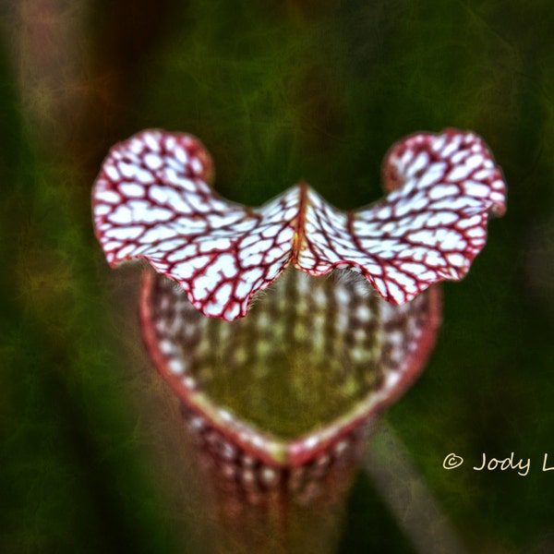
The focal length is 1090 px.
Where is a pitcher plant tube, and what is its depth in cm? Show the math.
Position in the image: (292, 309)
Edge pixels: (214, 509), (410, 136)
Size in pixels = √((410 - 214)² + (509 - 136)²) = 421 px
Actual size ≈ 6.2 cm
Depth = focal length × actual size / size in pixels = 1090 × 6.2 / 421 = 16.1 cm
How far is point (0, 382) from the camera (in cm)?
19.5
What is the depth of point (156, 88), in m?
0.185
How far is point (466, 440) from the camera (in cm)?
20.2
